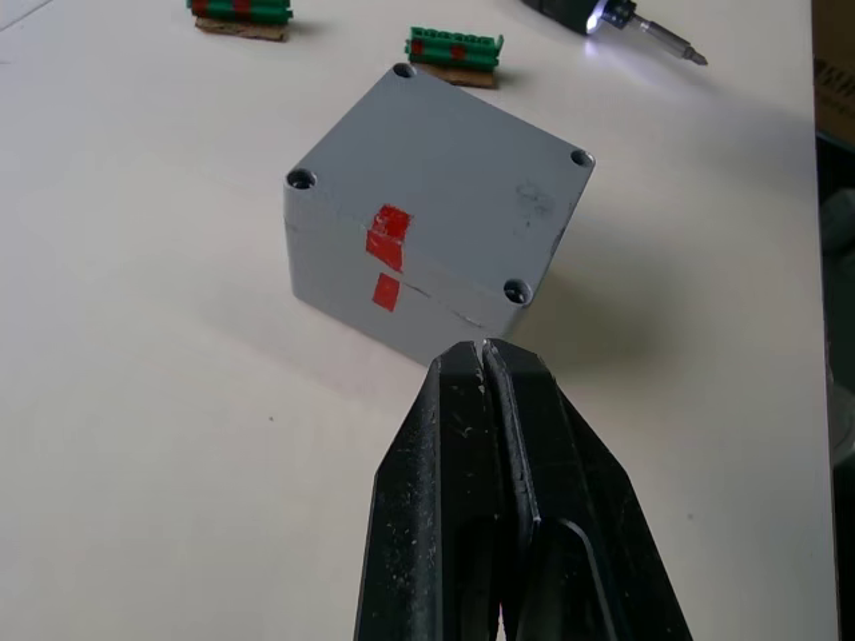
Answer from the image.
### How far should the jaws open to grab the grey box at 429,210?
Looks like 0.076 m.

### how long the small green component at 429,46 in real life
Maybe 0.046 m.

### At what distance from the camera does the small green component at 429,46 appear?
0.256 m from the camera.

